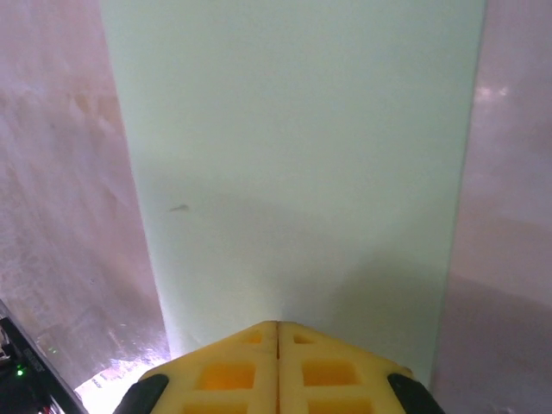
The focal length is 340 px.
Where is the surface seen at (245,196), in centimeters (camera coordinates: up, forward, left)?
(0.4, 9.0, 0.8)

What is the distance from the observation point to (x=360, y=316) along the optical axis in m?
0.079

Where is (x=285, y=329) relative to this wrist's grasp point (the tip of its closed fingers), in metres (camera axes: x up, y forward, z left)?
(0.006, -0.009, -0.002)

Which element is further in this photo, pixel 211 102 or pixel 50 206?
pixel 50 206

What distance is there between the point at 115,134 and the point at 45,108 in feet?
0.195

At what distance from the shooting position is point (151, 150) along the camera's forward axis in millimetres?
110

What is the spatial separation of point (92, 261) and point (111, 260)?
0.024 meters

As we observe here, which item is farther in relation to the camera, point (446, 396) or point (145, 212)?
point (145, 212)

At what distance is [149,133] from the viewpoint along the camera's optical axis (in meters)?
0.108

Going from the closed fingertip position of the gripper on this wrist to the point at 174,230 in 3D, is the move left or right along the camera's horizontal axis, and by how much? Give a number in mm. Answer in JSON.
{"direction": "left", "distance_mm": 36}

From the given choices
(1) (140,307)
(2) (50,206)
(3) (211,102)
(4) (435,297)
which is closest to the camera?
(4) (435,297)

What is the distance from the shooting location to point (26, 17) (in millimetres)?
136

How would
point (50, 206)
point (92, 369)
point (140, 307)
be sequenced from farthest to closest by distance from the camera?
point (92, 369) → point (50, 206) → point (140, 307)

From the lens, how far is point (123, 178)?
0.419 ft

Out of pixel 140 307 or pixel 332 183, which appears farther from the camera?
pixel 140 307

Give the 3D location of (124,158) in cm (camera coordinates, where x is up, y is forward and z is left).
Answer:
(1.9, 12.3, 5.5)

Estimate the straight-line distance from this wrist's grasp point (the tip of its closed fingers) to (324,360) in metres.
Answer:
0.025

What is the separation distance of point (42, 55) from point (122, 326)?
13.3cm

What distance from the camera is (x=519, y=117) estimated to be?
1.94 inches

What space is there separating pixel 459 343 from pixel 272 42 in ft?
0.235

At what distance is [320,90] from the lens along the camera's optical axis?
67 mm

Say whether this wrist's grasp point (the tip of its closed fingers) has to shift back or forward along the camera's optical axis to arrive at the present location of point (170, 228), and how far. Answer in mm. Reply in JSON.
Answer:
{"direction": "forward", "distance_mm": 25}

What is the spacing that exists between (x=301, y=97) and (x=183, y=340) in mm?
112

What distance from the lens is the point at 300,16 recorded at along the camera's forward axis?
0.213 ft

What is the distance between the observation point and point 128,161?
0.400ft

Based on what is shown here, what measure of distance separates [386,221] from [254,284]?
0.047 meters

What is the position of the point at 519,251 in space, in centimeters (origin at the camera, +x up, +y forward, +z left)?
(-0.7, 5.5, -4.0)
